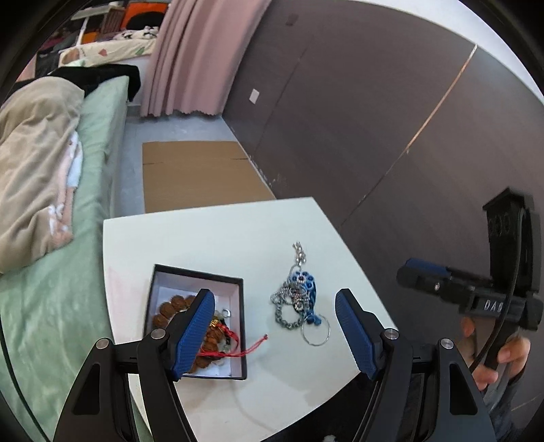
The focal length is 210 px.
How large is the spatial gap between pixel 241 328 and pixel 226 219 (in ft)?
0.67

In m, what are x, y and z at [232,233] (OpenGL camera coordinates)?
(-0.068, 0.004, -0.342)

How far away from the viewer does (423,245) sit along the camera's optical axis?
56.5 cm

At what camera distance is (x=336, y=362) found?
26.5 cm

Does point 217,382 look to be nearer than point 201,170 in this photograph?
Yes

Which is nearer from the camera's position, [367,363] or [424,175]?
[367,363]

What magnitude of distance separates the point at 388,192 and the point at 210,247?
2.045ft

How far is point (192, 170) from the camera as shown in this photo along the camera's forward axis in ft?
3.44

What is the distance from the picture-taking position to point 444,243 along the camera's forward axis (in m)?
0.50

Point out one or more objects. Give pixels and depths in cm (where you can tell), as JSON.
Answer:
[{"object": "brown bead bracelet", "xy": [169, 307]}, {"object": "red cord", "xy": [234, 355]}, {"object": "box", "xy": [239, 326], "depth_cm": 20.3}]

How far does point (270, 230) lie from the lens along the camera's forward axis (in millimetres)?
380

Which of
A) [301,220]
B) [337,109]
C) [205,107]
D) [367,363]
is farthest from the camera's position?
[205,107]

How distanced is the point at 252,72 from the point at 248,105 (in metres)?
0.27

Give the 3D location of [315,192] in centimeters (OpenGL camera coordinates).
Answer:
(19.1, 20.1, -92.4)

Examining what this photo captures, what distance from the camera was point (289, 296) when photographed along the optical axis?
0.31 metres

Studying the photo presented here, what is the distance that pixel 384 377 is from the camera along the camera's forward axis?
0.05m

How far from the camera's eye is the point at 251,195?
1102 millimetres

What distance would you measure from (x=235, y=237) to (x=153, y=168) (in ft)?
3.00
